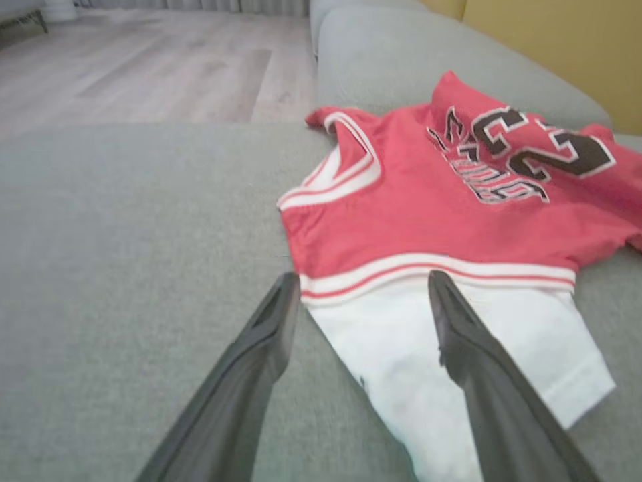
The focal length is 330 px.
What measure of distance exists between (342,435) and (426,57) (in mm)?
729

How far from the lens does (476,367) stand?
68 millimetres

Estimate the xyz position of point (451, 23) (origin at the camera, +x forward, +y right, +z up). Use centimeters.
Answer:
(108.6, 44.4, 74.8)

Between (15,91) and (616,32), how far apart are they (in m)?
2.076

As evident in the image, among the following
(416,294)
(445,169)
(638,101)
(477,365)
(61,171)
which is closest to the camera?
(477,365)

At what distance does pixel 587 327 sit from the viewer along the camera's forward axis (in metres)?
0.158

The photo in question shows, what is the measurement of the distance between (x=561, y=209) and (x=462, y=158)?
9.4 cm

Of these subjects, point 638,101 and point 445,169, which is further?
point 638,101

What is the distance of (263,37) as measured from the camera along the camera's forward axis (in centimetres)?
232.9

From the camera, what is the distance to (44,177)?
0.281 metres

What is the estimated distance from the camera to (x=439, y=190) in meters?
0.234

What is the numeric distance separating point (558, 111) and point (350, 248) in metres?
0.588

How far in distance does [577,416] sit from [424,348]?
0.224 feet

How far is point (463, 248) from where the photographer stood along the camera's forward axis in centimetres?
19.3

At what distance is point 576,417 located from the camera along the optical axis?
0.118 meters

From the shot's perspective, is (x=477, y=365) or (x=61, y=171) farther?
(x=61, y=171)

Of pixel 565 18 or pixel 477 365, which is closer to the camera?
pixel 477 365

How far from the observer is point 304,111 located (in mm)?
1369

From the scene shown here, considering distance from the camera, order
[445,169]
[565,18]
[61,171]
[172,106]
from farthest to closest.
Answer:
1. [172,106]
2. [565,18]
3. [61,171]
4. [445,169]

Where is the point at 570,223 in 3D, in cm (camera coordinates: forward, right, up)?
(21.0, 17.6, 1.3)

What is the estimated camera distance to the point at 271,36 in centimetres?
237.5

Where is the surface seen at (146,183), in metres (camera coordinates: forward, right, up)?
(0.265, -0.131, 0.043)
